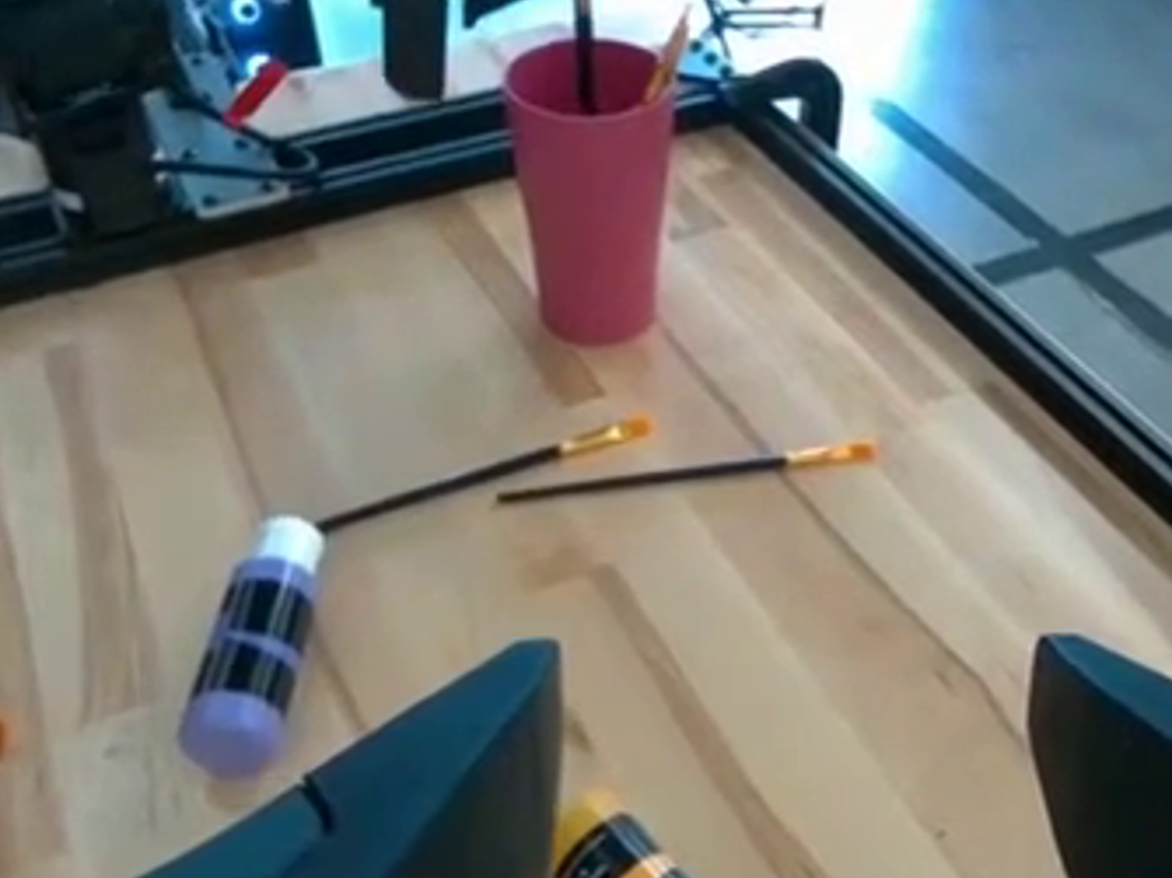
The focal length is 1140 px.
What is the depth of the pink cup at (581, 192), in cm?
52.2
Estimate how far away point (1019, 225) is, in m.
2.17
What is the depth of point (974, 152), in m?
2.35
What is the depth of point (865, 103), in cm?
247.7
